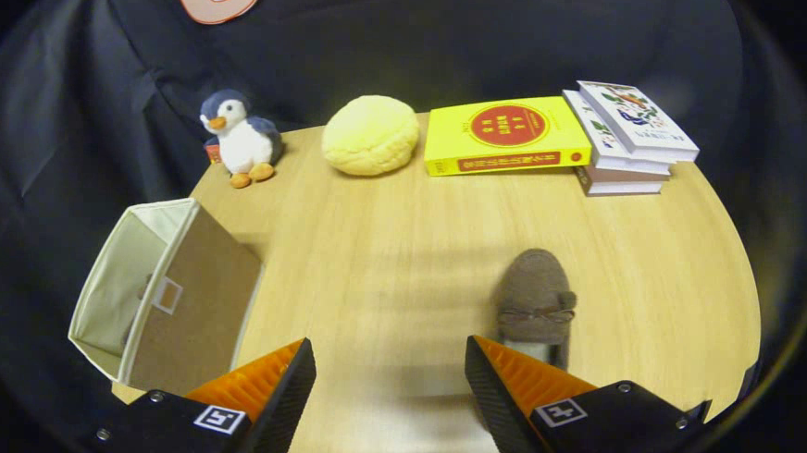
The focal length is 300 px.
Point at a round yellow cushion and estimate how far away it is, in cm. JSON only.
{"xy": [370, 135], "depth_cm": 45.5}
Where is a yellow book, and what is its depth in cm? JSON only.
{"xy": [504, 135], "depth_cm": 45.1}
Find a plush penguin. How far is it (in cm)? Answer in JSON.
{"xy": [241, 138], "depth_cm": 53.8}
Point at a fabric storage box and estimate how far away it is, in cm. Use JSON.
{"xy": [162, 298], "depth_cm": 24.7}
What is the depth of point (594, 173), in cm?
37.8
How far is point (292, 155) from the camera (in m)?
0.64
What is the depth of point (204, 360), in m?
0.28
